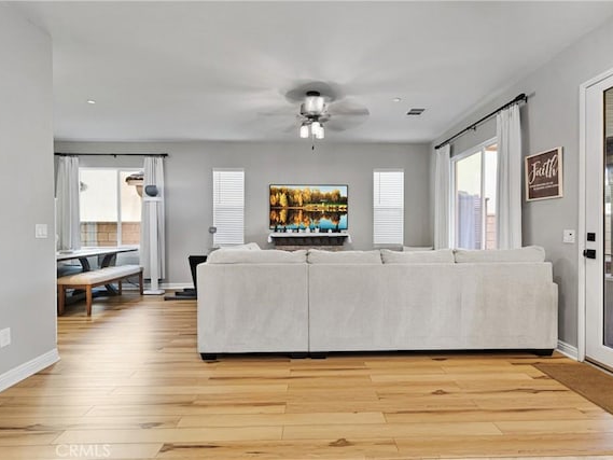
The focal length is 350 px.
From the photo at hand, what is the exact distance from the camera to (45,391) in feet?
8.06

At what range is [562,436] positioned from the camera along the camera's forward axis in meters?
1.87

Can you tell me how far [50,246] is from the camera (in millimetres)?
2973

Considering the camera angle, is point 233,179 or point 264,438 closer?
point 264,438

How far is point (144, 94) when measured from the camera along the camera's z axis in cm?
426

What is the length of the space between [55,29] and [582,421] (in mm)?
4646

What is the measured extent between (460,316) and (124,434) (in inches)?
103

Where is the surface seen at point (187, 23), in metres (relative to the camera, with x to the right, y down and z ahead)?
(-0.93, -1.63, 2.76)

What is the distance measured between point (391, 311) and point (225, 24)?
272 cm

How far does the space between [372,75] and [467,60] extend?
92 cm

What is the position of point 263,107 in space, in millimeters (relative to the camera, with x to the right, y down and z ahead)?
(-572, -1637, 4665)

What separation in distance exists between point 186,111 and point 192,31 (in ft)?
7.01

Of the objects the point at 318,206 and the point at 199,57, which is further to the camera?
the point at 318,206

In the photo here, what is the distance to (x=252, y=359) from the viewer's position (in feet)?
10.0

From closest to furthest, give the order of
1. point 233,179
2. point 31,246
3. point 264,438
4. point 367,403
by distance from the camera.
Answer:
point 264,438 < point 367,403 < point 31,246 < point 233,179

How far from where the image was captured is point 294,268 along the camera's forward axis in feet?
9.87

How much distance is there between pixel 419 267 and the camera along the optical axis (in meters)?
3.03

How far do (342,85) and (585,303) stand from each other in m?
3.15

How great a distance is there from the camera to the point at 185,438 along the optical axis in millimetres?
1886

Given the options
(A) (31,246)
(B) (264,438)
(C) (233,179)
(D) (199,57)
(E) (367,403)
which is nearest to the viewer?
(B) (264,438)

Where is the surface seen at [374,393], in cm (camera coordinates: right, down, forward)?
(46, 111, 236)

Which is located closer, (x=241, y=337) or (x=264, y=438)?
(x=264, y=438)

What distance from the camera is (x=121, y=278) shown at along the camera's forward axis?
5539 millimetres
